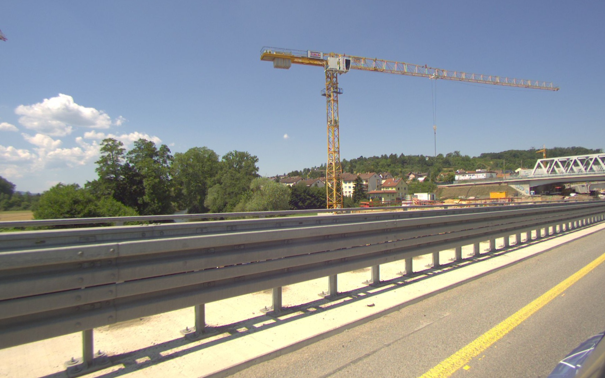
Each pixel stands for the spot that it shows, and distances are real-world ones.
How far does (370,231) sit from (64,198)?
1434 inches

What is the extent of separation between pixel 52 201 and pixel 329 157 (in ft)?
138

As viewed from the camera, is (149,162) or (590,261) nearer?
(590,261)

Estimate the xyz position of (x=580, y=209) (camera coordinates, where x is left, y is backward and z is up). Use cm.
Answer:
(-1107, -1397, -80)

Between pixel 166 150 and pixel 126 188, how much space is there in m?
13.8

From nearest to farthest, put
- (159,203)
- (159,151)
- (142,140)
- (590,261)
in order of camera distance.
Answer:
(590,261) < (159,203) < (142,140) < (159,151)

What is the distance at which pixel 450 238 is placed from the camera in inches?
265

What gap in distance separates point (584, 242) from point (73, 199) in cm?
3850

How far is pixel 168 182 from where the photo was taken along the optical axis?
66.9 m

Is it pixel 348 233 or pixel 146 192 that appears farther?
pixel 146 192

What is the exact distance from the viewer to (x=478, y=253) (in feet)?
26.5

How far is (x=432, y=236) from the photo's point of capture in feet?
20.1

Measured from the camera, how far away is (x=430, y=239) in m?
6.15

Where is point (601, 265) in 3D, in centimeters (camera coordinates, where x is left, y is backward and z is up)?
(-620, -727, -153)

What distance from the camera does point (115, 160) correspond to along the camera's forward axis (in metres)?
65.5

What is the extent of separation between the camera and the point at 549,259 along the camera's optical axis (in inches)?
314

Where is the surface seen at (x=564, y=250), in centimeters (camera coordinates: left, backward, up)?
(-685, -912, -156)

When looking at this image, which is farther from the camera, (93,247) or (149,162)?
(149,162)

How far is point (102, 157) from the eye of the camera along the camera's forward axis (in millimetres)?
64037

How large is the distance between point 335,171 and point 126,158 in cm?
4105

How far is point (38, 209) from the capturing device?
1273 inches

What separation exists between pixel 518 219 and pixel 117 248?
101 feet

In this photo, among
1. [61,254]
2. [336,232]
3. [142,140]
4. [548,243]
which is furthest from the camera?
[142,140]
